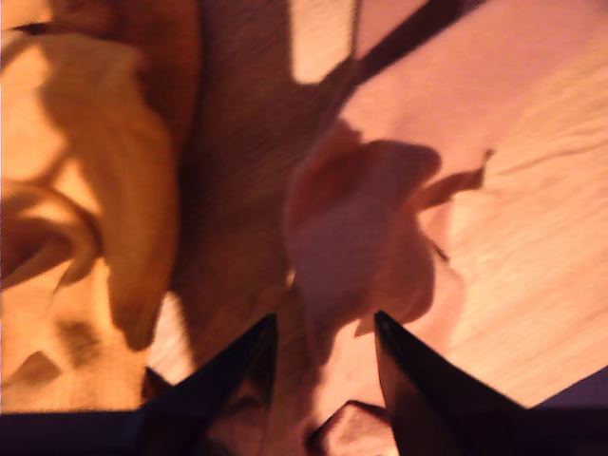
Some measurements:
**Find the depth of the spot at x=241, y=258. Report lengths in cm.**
Close to 18.3 cm.

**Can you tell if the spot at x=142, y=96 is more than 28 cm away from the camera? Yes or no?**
no

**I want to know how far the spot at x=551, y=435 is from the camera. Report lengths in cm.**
That's 5.3 cm.

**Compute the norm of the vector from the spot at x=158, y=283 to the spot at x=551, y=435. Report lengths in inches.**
Roughly 4.9 in in a straight line.

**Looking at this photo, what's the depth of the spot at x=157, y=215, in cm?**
About 14.0 cm from the camera.

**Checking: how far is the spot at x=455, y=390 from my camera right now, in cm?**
Around 8.5 cm.

